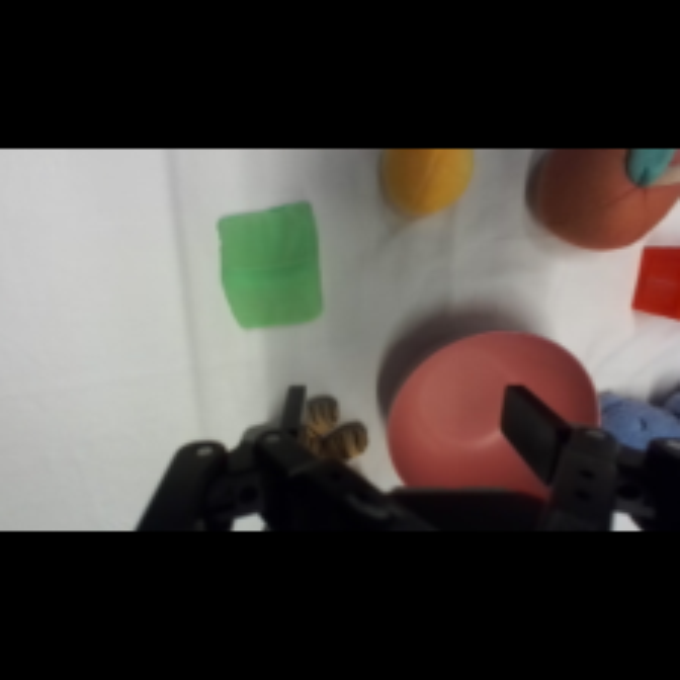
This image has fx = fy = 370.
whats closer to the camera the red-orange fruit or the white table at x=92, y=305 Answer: the red-orange fruit
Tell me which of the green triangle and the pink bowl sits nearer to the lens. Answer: the green triangle
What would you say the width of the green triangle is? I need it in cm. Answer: 7 cm
